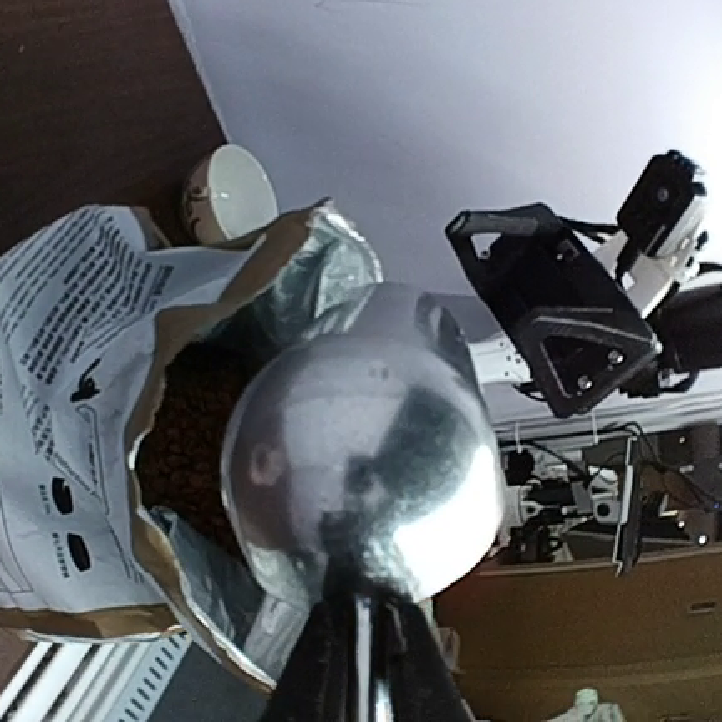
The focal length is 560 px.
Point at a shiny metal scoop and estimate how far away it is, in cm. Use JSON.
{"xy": [363, 470], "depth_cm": 8.8}
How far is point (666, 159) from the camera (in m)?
0.249
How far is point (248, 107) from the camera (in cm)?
66.9
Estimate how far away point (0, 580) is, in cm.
19.8
